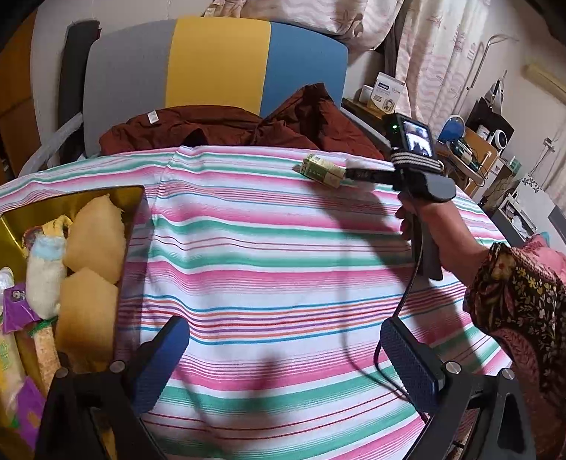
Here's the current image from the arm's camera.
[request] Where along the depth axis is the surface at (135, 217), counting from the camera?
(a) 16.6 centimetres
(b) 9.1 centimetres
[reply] (a) 16.6 centimetres
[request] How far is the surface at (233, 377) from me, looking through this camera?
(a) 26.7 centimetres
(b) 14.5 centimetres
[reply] (b) 14.5 centimetres
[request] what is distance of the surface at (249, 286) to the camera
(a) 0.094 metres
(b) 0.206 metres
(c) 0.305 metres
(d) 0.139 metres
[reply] (b) 0.206 metres
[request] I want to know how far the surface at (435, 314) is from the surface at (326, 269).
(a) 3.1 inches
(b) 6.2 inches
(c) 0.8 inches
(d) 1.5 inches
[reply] (b) 6.2 inches
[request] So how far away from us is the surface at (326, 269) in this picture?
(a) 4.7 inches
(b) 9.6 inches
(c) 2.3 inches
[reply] (b) 9.6 inches
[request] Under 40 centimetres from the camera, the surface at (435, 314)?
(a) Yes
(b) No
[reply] (a) Yes
